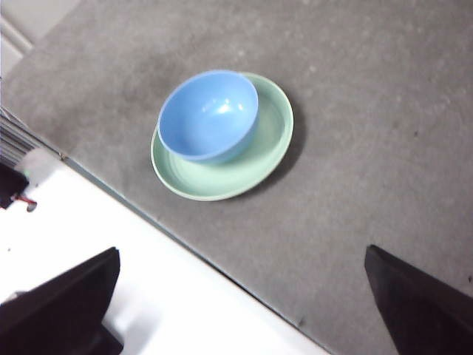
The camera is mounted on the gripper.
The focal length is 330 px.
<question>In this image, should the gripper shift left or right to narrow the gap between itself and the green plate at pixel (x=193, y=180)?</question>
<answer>Left</answer>
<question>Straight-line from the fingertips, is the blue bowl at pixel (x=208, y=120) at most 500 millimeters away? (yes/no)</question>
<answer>Yes</answer>
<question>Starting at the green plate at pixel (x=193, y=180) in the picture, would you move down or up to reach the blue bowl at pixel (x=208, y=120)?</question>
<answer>Up</answer>
